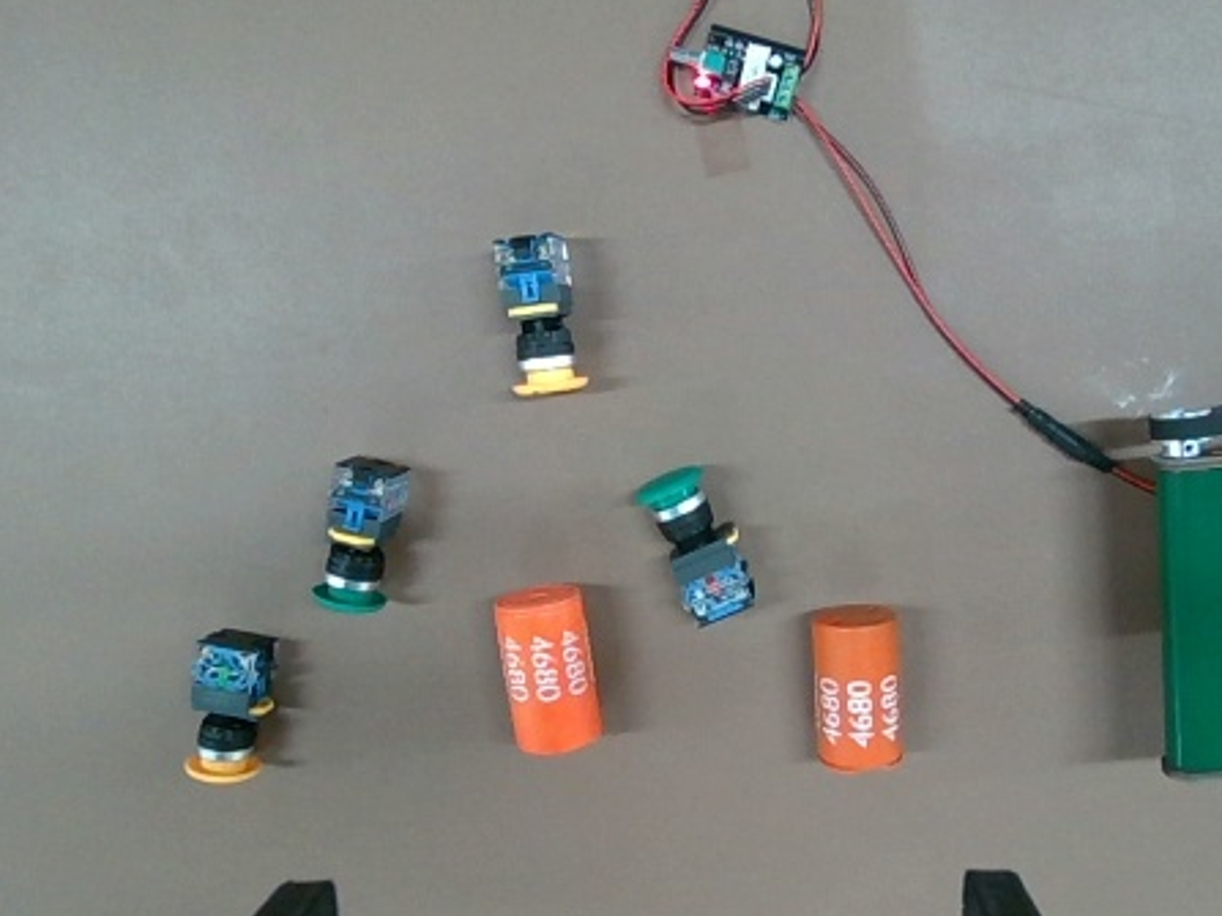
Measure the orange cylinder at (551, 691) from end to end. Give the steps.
Physical span: about 8.4 cm
Opposite edges: (535, 590), (561, 749)
Span in the image = sqrt((561 - 535)^2 + (749 - 590)^2) = 161 px
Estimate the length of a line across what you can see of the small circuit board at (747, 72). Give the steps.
Physical span: about 4.8 cm
Opposite edges: (701, 59), (796, 86)
Span in the image = sqrt((796 - 701)^2 + (86 - 59)^2) = 99 px
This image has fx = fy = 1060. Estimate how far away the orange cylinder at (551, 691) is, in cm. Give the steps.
Depth = focal length * physical span / span in the image = 1060 * 8.4 / 161 = 55.3 cm
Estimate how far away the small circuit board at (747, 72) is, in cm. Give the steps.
Depth = focal length * physical span / span in the image = 1060 * 4.8 / 99 = 51.4 cm
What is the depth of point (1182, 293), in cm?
53.9
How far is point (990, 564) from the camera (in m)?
0.569
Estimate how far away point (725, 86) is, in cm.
52.2
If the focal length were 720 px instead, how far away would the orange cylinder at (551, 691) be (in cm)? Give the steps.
Depth = focal length * physical span / span in the image = 720 * 8.4 / 161 = 37.6 cm
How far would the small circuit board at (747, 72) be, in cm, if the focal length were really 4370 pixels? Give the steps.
Depth = focal length * physical span / span in the image = 4370 * 4.8 / 99 = 211.9 cm
